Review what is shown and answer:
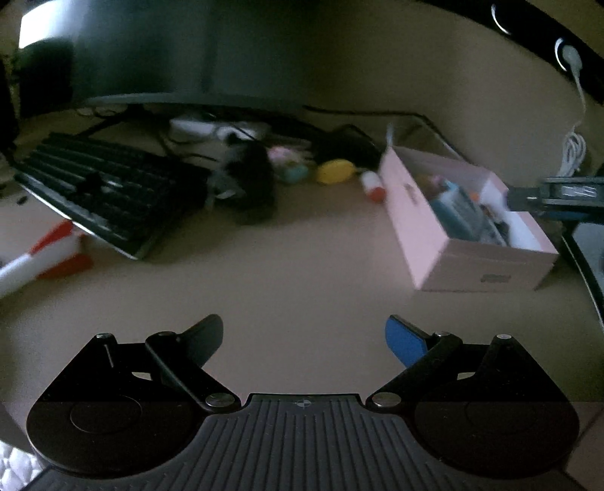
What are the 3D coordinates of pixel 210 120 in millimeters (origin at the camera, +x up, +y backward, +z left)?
(228, -441, 166)

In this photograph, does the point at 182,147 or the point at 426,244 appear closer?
the point at 426,244

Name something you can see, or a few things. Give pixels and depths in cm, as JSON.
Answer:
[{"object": "blue packet", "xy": [453, 208], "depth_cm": 28.0}, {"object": "black keyboard", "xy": [105, 188], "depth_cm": 26.7}, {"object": "pink open box", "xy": [446, 264], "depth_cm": 23.5}]

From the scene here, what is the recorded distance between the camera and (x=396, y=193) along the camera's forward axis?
0.324m

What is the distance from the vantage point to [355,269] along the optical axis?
10.84 inches

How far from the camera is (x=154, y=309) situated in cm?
21.3

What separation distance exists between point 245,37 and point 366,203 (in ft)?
0.892

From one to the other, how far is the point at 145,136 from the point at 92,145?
0.117 m

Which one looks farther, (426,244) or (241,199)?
(241,199)

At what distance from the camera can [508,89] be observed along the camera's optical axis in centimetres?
31.8

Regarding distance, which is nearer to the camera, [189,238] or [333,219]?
[189,238]

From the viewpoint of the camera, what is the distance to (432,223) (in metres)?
0.245

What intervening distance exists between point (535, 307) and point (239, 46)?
1.664 ft

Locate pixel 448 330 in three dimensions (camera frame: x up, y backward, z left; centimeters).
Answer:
(-7.6, -23.4, -13.7)

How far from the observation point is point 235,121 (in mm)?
446

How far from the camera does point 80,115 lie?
0.459m

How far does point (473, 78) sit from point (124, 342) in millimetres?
569

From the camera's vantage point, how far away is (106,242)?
0.781 feet
